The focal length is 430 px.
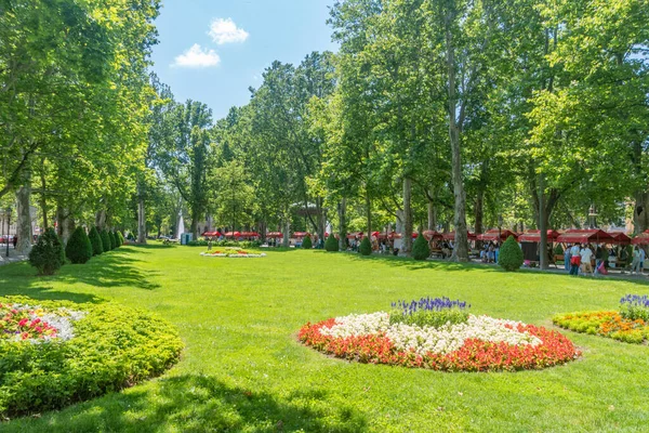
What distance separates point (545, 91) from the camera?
70.6ft

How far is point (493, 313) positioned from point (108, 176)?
18.4m

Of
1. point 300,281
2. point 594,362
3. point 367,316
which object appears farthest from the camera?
point 300,281

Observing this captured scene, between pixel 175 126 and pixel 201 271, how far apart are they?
153ft

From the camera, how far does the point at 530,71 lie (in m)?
24.1

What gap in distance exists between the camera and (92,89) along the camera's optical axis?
1338 cm

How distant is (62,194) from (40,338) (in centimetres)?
1888

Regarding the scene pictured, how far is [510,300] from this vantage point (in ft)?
40.6

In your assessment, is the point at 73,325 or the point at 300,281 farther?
the point at 300,281

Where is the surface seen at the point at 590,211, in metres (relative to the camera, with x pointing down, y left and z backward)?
(-0.50, -27.52, -45.00)

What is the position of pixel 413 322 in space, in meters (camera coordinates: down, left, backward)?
(1.92, -1.62, -7.89)

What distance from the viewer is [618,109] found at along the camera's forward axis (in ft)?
63.8

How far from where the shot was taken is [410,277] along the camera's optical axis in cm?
1834

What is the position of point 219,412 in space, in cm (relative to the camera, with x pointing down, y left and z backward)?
(199, 107, -441)

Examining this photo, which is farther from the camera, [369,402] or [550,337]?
[550,337]

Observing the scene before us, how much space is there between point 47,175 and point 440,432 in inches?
1090

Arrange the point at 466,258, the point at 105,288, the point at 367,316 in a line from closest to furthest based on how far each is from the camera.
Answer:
the point at 367,316 → the point at 105,288 → the point at 466,258

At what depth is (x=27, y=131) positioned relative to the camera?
14016mm

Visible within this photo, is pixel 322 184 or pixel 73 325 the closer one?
pixel 73 325

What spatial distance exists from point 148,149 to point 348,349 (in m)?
52.8

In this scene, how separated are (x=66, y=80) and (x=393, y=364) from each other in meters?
13.1

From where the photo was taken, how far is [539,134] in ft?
69.5

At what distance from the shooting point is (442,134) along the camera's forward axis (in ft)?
105
